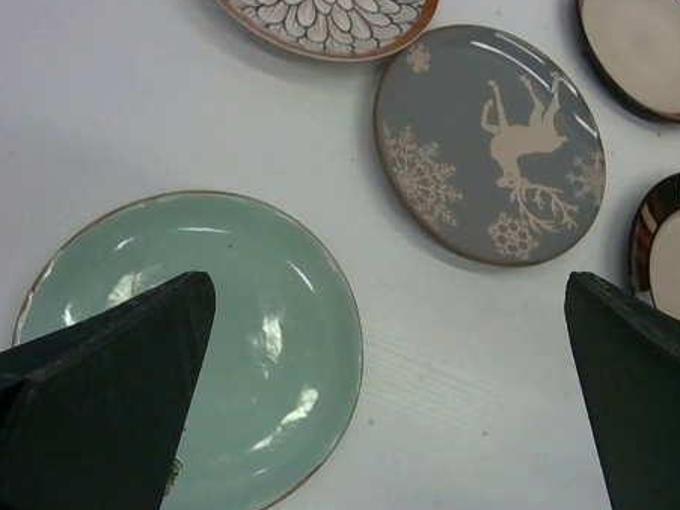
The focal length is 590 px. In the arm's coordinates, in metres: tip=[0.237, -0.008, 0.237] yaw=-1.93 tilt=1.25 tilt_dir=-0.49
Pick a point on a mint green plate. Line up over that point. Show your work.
Mint green plate: at (278, 388)
Spot straight below the gripper: (261, 368)
Gap right in the picture ≈ 0.011 m
Gap up in the picture ≈ -0.013 m
Picture right, in the arm's axes = (cos(yaw), sin(yaw)) = (cos(-1.93), sin(-1.93)) = (-0.352, -0.936)
Picture up, in the arm's axes = (-sin(yaw), cos(yaw)) = (0.936, -0.352)
Move = gap right × picture right + gap up × picture up = 0.011 × (-0.352, -0.936) + (-0.013) × (0.936, -0.352) = (-0.016, -0.006) m
Goal = tip + move = (0.237, -0.008) + (-0.016, -0.006) = (0.221, -0.014) m
Distance to move = √((-0.016)² + (-0.006)²) = 0.017 m
Lined up before moving (within 0.02 m)? 0.017 < 0.02, so yes
